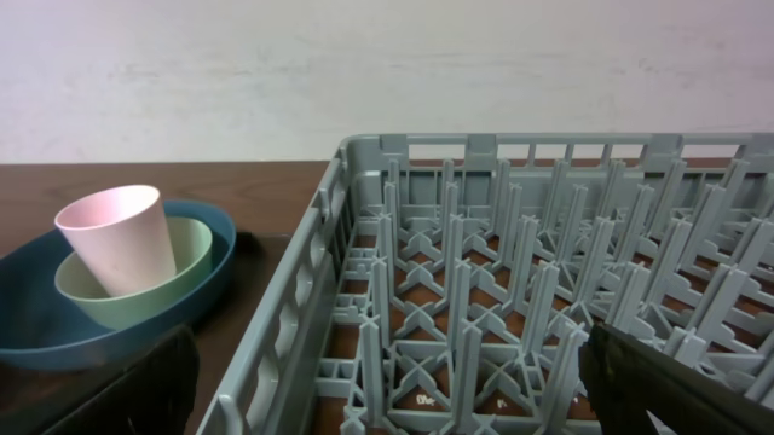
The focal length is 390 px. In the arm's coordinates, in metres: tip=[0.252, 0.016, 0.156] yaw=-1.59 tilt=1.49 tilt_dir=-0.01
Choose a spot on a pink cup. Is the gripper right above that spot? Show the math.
Pink cup: at (111, 224)
Spot straight below the gripper: below the image
Gap right in the image ≈ -0.209 m
Gap up in the image ≈ 0.183 m
Image right, in the arm's axes = (cos(yaw), sin(yaw)) = (cos(-1.59), sin(-1.59)) = (-0.019, -1.000)
Image up, in the arm's axes = (-sin(yaw), cos(yaw)) = (1.000, -0.019)
Move = gap right × image right + gap up × image up = -0.209 × (-0.019, -1.000) + 0.183 × (1.000, -0.019) = (0.187, 0.206) m
New position = tip + move = (0.252, 0.016) + (0.187, 0.206) = (0.439, 0.222) m
Distance to move = √(0.187² + 0.206²) = 0.278 m
Lined up (within 0.02 m)? 0.278 ≥ 0.02, so no
